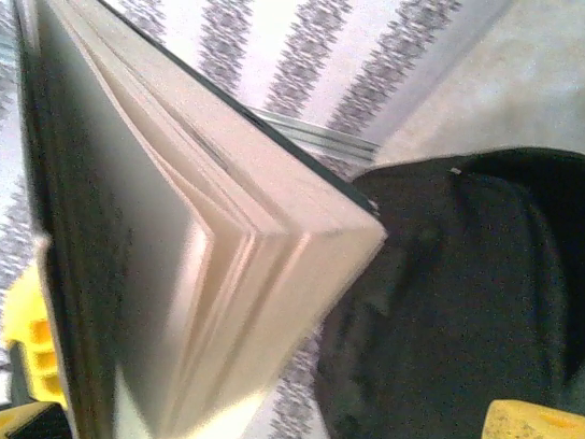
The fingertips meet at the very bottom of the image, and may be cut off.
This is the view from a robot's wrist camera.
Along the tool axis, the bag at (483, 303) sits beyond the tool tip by 0.189 m.
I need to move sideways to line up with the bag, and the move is 0.149 m right.
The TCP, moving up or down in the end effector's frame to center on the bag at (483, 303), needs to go 0.085 m down.
